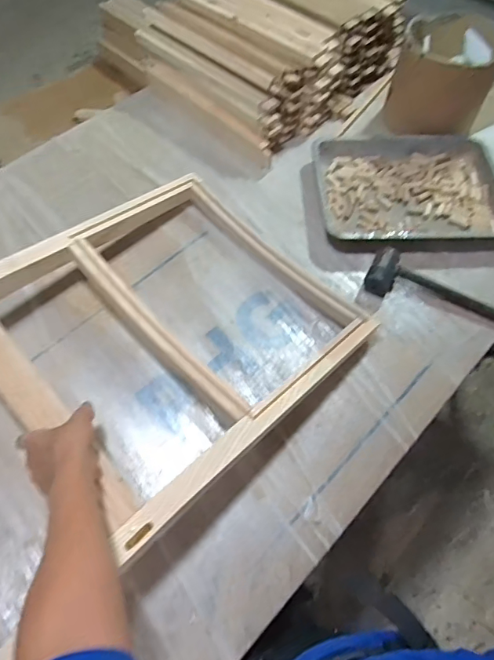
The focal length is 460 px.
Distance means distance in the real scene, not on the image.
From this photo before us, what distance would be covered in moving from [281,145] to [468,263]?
0.495 metres

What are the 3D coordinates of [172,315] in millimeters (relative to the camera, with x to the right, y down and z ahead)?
(-141, -27, 876)

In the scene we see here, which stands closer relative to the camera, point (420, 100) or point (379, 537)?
point (420, 100)

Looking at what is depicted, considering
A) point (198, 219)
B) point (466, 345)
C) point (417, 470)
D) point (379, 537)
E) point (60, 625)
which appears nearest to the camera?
point (60, 625)

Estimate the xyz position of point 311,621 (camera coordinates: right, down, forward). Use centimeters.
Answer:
(17.0, 76.8, 122.9)

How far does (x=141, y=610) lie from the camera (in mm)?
616

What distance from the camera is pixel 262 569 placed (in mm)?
650

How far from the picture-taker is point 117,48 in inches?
86.85

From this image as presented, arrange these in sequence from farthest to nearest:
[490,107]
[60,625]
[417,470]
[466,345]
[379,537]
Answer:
[417,470] → [379,537] → [490,107] → [466,345] → [60,625]

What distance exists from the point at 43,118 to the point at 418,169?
1821 millimetres

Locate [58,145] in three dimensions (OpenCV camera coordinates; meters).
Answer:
(-0.426, -0.416, 1.031)

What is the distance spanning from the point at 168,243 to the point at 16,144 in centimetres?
162.3

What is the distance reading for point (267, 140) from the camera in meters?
0.985

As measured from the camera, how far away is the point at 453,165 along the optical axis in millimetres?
1033

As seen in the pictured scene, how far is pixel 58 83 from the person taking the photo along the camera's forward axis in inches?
83.96

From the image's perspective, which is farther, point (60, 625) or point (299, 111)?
point (299, 111)

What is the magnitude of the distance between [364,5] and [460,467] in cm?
133.5

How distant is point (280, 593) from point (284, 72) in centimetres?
94.1

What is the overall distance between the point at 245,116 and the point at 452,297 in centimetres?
56.5

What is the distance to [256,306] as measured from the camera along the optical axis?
0.852 metres

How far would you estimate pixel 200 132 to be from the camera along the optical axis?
104.8 centimetres

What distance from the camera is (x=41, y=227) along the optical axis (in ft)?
3.051

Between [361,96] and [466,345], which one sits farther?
[361,96]
